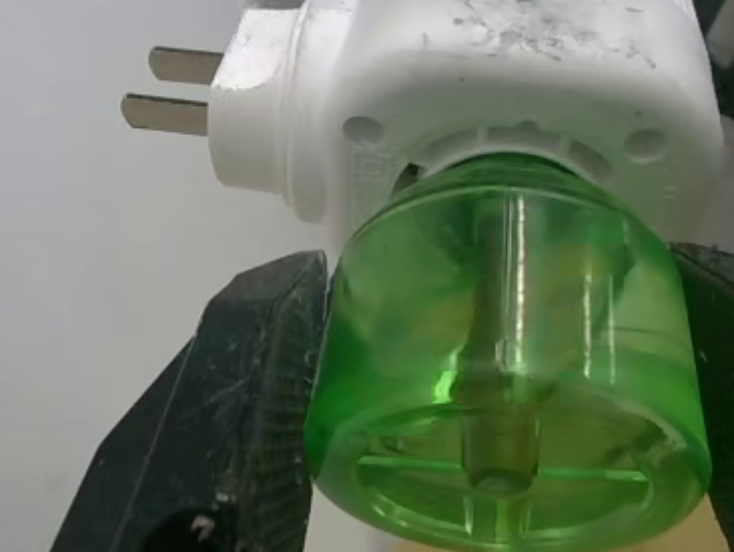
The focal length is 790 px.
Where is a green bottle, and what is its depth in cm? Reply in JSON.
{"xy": [504, 402], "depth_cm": 7.0}
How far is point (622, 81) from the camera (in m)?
0.089
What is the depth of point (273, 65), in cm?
10.5
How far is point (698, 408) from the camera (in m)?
0.075
